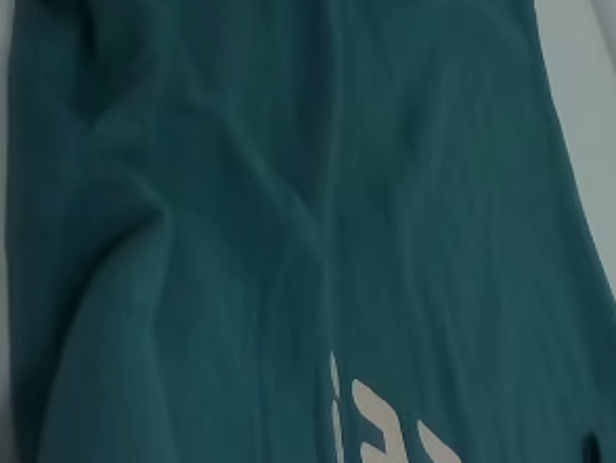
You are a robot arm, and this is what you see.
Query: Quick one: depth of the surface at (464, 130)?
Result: 0.603 m.
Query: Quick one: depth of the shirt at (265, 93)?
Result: 0.407 m.
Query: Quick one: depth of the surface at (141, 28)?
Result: 0.300 m.
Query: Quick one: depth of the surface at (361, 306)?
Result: 0.409 m.
